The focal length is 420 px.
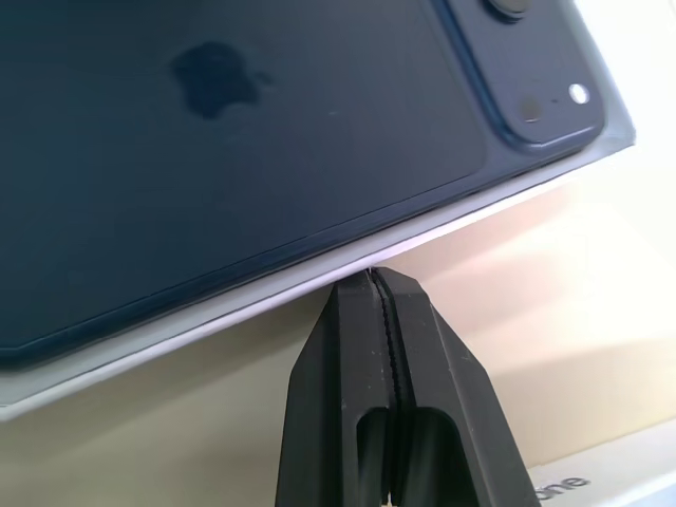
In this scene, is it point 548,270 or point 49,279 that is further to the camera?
point 548,270

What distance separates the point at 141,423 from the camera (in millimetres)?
88

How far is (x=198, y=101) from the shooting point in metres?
0.076

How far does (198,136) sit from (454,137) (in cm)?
5.2

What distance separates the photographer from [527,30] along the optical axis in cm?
9.8

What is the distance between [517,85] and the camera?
0.094m

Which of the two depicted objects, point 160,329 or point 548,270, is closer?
point 160,329

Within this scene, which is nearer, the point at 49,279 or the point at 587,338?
the point at 49,279

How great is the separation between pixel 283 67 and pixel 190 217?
0.115ft

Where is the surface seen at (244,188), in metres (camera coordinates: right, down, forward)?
(-0.016, -0.012, 0.076)

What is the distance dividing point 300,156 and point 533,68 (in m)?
0.061

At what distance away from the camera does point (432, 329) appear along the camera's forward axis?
6.9 centimetres

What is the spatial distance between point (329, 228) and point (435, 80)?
4.1 centimetres

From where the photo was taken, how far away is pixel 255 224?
76 mm

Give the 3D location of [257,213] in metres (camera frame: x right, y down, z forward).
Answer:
(-0.014, -0.007, 0.076)

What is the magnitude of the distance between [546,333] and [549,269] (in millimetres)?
18

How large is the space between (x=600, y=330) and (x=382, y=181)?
0.083 metres

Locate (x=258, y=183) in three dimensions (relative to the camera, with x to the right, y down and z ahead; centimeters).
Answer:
(-1.4, -1.3, 7.7)

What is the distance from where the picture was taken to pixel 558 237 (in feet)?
0.396

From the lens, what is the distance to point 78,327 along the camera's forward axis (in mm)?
69

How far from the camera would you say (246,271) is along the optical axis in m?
0.075
